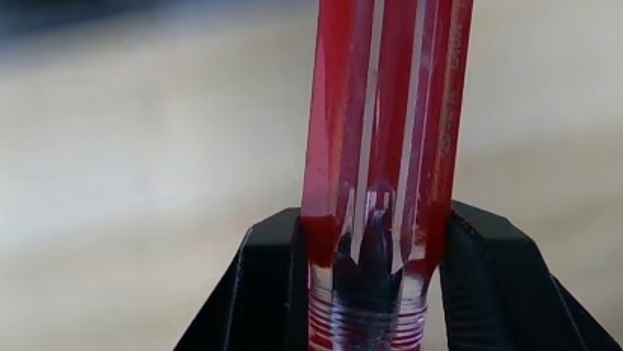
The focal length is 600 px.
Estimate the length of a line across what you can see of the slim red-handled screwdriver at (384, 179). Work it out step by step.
Actual size ≈ 2.2 cm
Edges: (306, 171), (450, 186)
Apparent size = sqrt((450 - 306)^2 + (186 - 171)^2) = 145 px
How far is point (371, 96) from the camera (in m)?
0.09
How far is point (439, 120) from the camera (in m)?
0.09
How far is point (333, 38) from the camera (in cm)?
8.8
